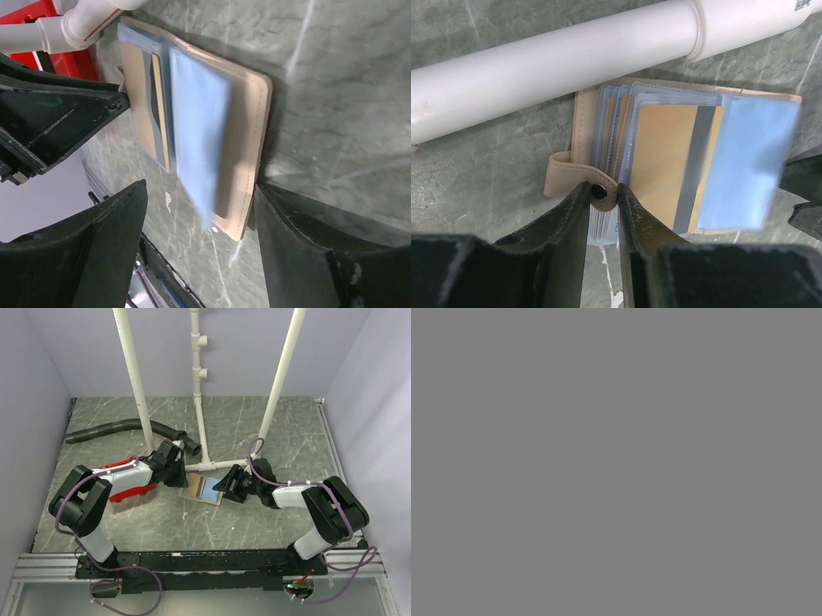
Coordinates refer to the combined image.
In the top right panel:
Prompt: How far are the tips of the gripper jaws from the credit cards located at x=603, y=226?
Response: Distance is 2.4cm.

